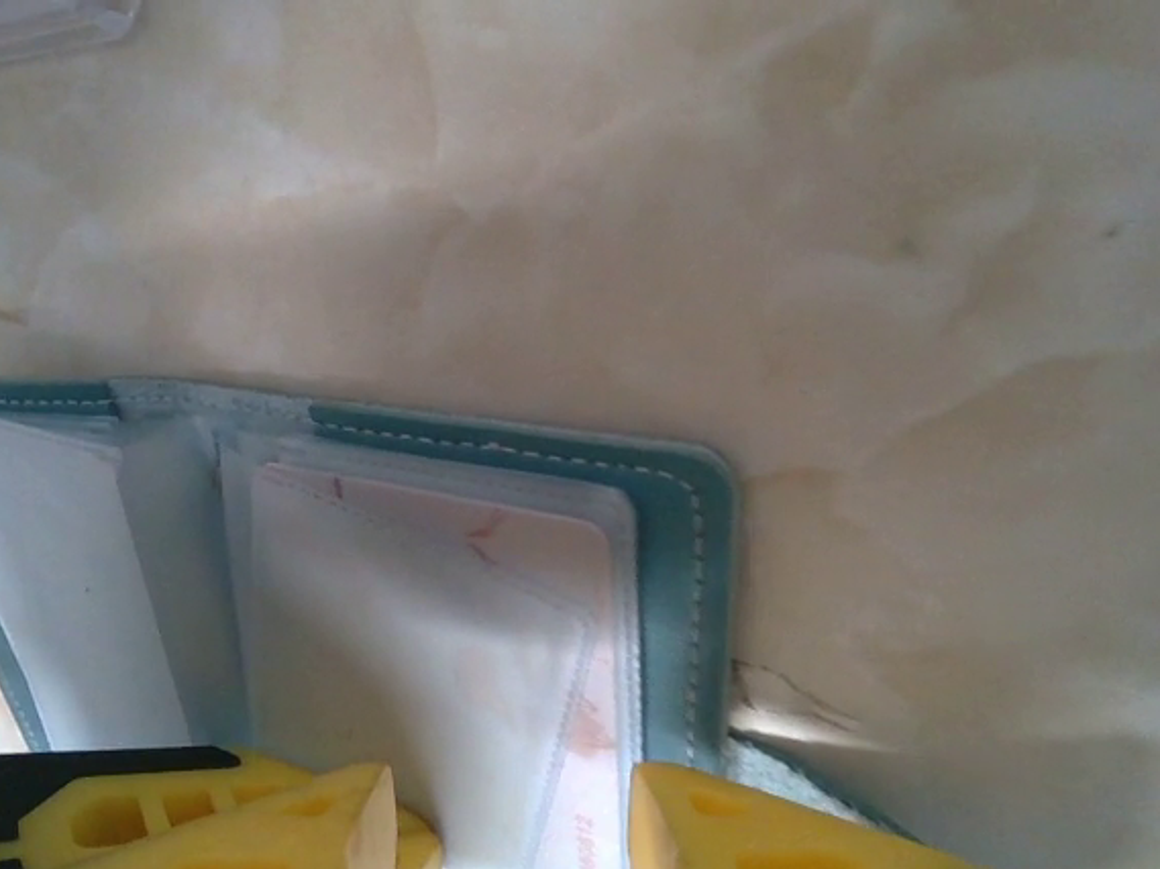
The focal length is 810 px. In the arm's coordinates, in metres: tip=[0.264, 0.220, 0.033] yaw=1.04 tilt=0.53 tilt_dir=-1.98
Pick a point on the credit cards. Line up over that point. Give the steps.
Credit cards: pixel (467, 561)
Where the gripper would land: (574, 714)
Offset right in the image: about -0.016 m
Offset up in the image: about 0.019 m
Image right, in the arm's axes = (cos(yaw), sin(yaw)) = (cos(1.04), sin(1.04)) = (0.506, 0.862)
Image up, in the arm's axes = (-sin(yaw), cos(yaw)) = (-0.862, 0.506)
Move = offset right * image right + offset up * image up = -0.016 * (0.506, 0.862) + 0.019 * (-0.862, 0.506) = (-0.024, -0.004) m
New position = tip + move = (0.264, 0.220) + (-0.024, -0.004) = (0.240, 0.216) m
Distance to move = sqrt((-0.024)^2 + (-0.004)^2) = 0.024 m
Lined up before moving (within 0.02 m)? 0.024 >= 0.02, so no
